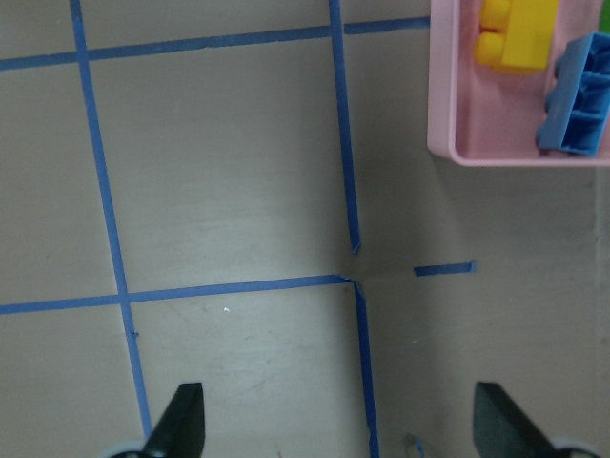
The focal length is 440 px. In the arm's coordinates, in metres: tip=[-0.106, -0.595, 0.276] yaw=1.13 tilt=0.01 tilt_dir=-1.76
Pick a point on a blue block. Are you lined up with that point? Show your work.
Blue block: pixel (577, 107)
Spot straight below the gripper: (324, 255)
Gap right in the image: about 0.224 m
Gap up in the image: about 0.134 m
Image right, in the arm's axes = (cos(yaw), sin(yaw)) = (cos(1.13), sin(1.13)) = (0.427, 0.904)
Image up, in the arm's axes = (-sin(yaw), cos(yaw)) = (-0.904, 0.427)
Move = gap right * image right + gap up * image up = 0.224 * (0.427, 0.904) + 0.134 * (-0.904, 0.427) = (-0.025, 0.260) m
New position = tip + move = (-0.106, -0.595) + (-0.025, 0.260) = (-0.131, -0.335) m
Length of the move = sqrt((-0.025)^2 + 0.260^2) = 0.261 m
Lined up (within 0.02 m)? 0.261 >= 0.02, so no
